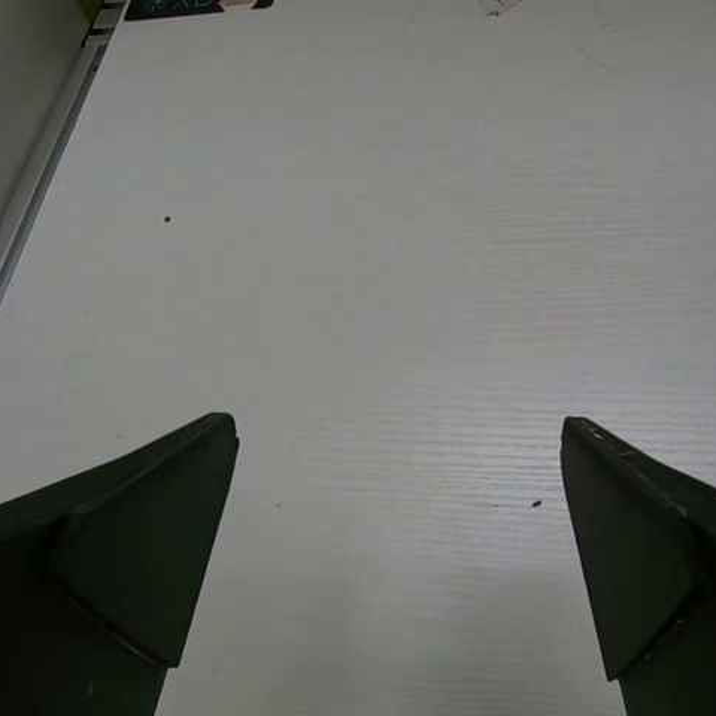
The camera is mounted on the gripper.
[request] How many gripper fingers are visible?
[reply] Two gripper fingers are visible.
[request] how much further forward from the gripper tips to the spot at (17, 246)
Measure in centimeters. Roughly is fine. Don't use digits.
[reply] Eighteen centimetres
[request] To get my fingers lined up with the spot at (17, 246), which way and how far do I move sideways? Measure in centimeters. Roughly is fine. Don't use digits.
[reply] Twenty-three centimetres to the left
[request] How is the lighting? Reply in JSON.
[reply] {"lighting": "dim", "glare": "soft sheen on the right side of the surface"}
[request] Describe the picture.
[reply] Two dark gripper fingers reach over a mostly bare, pale surface with a few small dark specks, with a grey strip along the left edge and a partly visible dark item with blue markings at the top.
